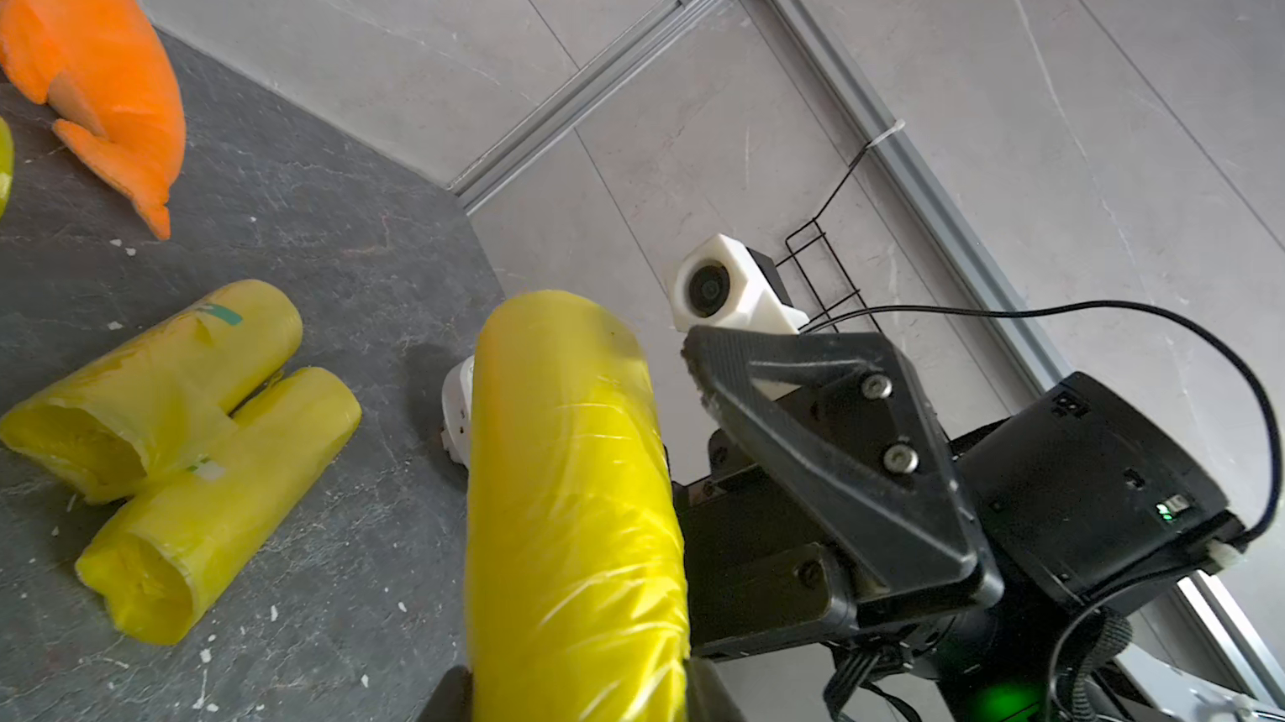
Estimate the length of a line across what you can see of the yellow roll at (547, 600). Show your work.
Actual size ≈ 3.5 cm
Edge pixels: (465, 601), (685, 599)
Size in pixels = sqrt((685 - 465)^2 + (601 - 599)^2) = 220 px
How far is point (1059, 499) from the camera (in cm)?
18.7
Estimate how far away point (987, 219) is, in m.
0.60
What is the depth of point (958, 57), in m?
0.62
